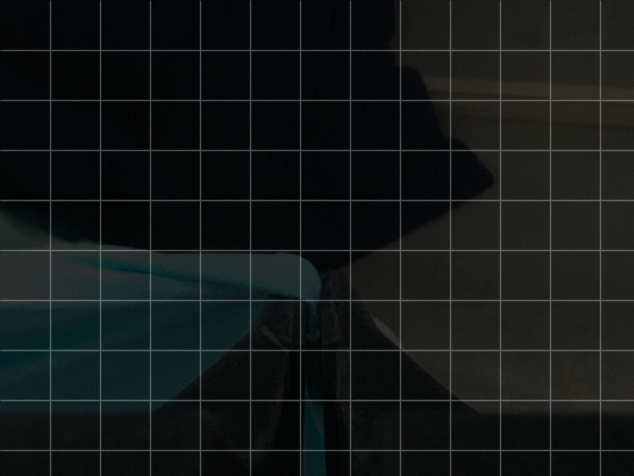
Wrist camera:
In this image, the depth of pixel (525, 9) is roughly 25.2 inches.
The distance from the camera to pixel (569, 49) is 24.0 inches.
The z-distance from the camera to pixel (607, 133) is 22.2 inches.
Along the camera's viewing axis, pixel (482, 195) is 22.7 inches out.
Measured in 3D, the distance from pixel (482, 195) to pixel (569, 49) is 6.2 inches.
